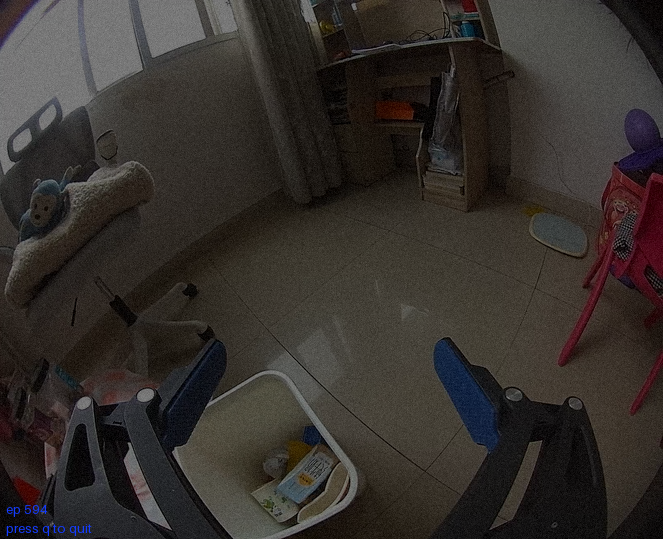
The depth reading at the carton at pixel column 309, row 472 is 0.33 m.
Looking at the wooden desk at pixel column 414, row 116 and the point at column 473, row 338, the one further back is the wooden desk at pixel column 414, row 116.
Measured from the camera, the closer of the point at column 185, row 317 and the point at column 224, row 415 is the point at column 224, row 415.
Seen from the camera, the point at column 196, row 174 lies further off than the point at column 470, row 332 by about 0.52 m.
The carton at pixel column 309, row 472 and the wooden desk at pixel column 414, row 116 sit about 1.38 m from each other.
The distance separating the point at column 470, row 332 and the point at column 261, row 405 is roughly 0.52 m.
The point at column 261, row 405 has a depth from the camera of 0.35 m.
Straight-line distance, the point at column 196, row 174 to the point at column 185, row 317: 0.70 m.
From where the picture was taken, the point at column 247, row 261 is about 1.08 m away.
